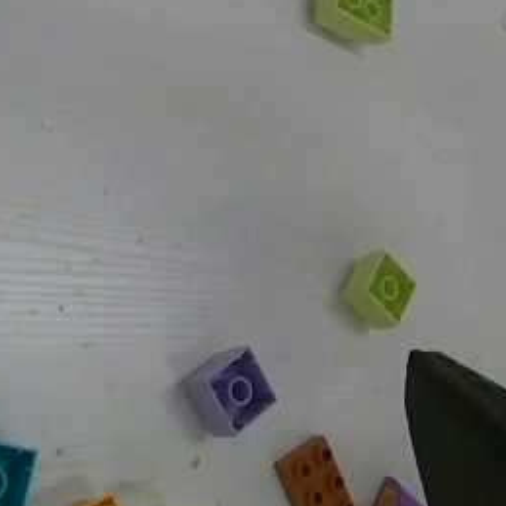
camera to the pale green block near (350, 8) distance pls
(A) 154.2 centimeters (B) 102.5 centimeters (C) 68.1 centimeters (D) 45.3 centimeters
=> D
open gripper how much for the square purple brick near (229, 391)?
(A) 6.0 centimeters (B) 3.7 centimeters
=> B
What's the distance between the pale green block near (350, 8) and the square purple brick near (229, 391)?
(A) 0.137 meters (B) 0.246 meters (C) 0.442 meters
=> B
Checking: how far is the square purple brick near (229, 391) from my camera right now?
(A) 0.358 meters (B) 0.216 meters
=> A
